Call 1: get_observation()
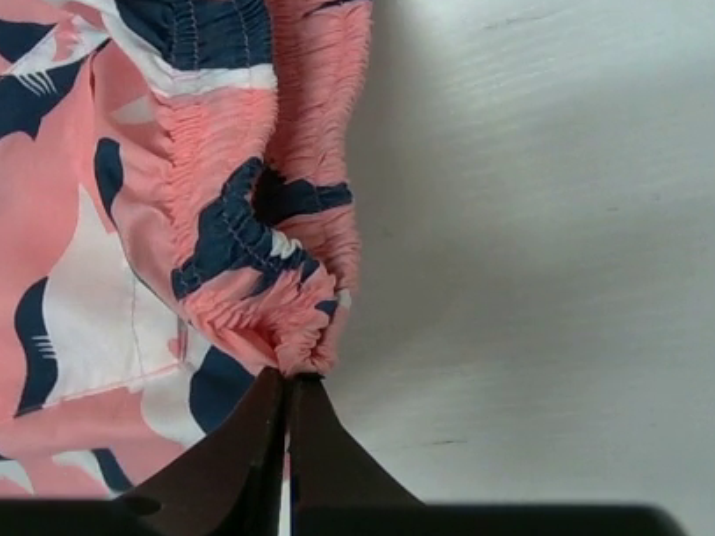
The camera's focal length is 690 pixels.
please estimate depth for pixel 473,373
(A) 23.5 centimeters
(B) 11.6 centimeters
A

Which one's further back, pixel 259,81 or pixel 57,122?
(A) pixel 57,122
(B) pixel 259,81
A

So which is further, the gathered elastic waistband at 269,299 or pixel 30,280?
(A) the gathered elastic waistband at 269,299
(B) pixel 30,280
B

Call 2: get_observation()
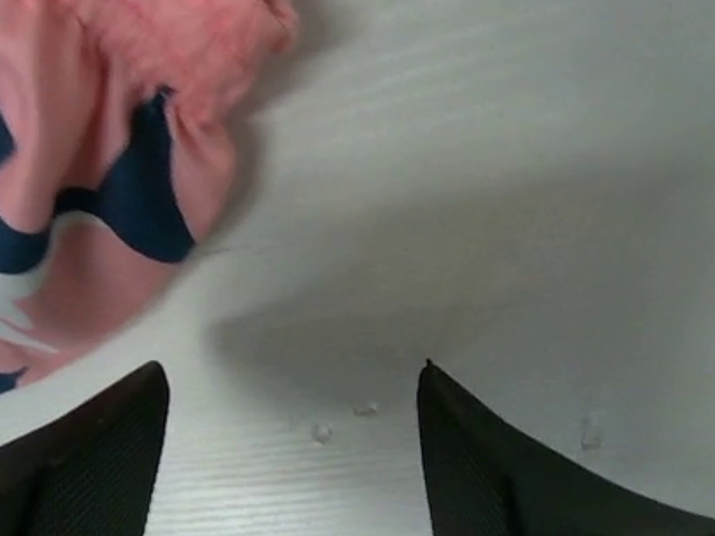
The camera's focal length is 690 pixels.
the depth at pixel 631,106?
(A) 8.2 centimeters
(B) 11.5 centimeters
B

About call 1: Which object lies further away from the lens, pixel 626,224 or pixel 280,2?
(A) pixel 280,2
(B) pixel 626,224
B

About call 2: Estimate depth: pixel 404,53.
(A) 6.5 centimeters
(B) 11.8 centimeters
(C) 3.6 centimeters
B

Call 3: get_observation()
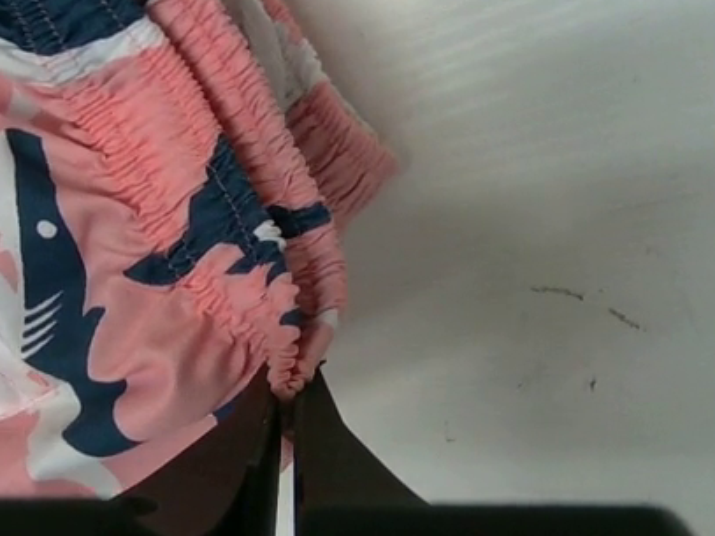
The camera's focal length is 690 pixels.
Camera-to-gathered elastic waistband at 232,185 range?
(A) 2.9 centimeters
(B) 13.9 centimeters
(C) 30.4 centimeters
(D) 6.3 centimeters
B

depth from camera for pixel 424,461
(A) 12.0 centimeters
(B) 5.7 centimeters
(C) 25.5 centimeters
C

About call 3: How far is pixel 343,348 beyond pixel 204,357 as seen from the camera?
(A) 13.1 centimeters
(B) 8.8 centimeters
B

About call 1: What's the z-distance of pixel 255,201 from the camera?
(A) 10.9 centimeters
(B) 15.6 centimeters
B

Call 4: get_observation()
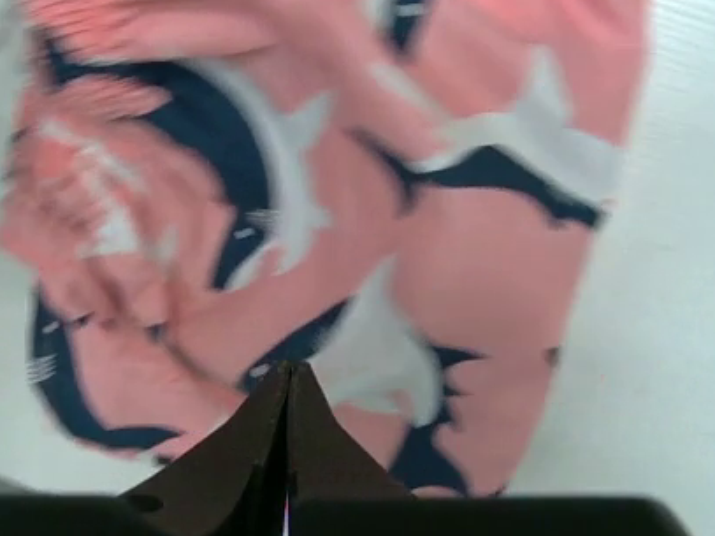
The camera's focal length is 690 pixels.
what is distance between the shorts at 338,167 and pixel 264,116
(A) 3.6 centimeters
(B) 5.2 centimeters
A

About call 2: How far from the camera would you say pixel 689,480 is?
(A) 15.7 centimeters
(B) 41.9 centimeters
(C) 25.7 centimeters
A

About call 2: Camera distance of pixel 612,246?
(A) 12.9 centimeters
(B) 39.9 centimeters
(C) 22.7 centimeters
A

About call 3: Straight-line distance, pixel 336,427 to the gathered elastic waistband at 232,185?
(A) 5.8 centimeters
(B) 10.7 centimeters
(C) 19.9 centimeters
A

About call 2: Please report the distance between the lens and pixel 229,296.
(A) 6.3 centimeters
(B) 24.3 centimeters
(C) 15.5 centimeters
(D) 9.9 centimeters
C

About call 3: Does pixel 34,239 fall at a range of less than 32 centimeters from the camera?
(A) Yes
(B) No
A

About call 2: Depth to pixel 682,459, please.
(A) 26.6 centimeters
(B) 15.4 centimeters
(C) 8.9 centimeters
B

